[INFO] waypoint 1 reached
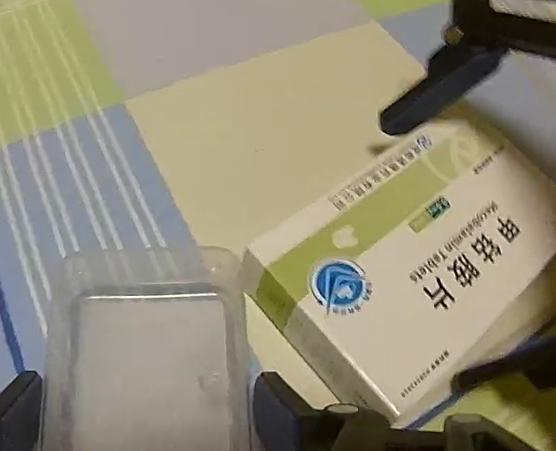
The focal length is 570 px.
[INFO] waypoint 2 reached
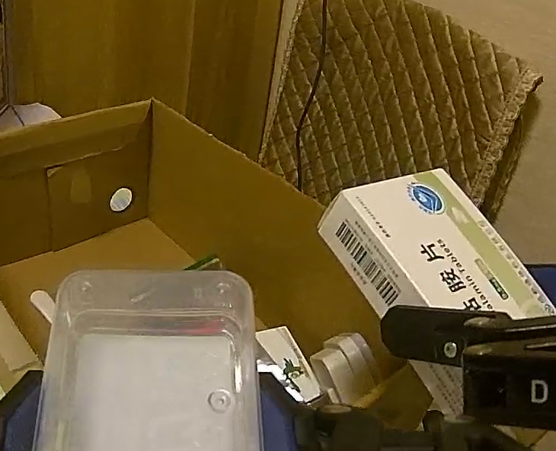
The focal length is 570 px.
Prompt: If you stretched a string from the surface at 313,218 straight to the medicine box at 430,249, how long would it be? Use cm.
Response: I'd say 16.6 cm.

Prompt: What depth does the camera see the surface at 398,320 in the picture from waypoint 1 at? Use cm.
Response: 16.3 cm, roughly.

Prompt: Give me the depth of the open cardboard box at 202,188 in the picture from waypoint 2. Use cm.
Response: 45.8 cm, roughly.

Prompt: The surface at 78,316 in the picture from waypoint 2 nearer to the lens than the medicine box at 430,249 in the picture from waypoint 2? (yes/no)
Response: yes

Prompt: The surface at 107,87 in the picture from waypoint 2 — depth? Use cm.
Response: Maybe 79.2 cm.

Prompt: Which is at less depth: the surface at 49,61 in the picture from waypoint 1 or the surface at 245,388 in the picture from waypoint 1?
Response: the surface at 245,388 in the picture from waypoint 1

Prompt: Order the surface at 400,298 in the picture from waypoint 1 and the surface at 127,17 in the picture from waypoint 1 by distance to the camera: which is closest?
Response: That's the surface at 400,298 in the picture from waypoint 1.

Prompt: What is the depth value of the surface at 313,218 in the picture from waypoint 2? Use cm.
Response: I'd say 37.4 cm.

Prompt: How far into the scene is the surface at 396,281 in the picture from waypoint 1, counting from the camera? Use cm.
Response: 16.9 cm or so.

